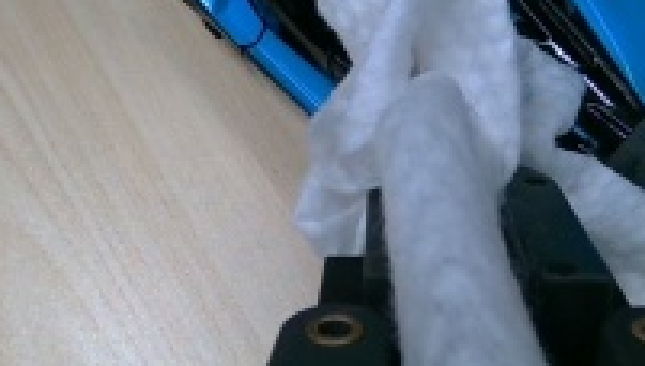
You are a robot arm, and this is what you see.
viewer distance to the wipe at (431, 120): 0.09 m.
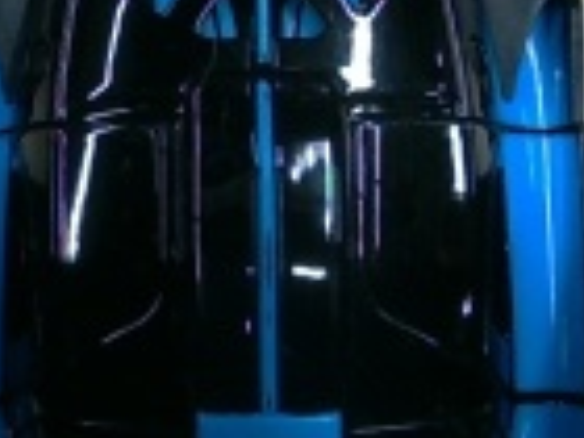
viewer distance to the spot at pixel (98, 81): 0.07 m.
